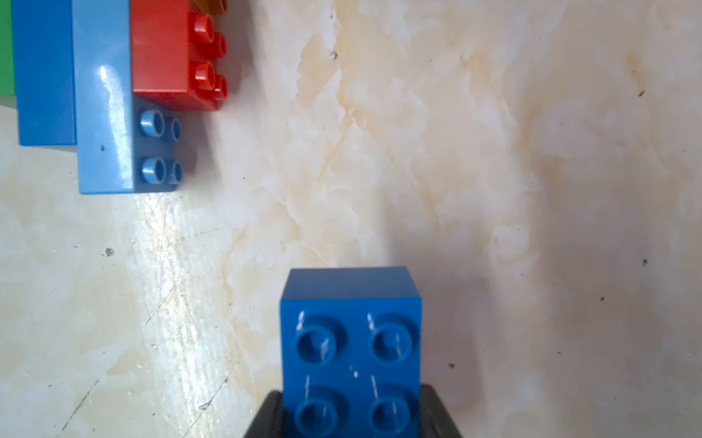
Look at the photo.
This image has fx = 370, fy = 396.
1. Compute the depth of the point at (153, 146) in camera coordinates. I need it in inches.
5.4 in
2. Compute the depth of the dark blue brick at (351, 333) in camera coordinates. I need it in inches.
3.4 in
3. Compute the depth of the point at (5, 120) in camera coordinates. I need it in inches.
6.0 in
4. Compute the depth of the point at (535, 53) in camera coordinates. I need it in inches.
6.4 in
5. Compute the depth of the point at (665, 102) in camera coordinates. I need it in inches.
6.6 in
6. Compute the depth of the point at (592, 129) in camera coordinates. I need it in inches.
6.6 in
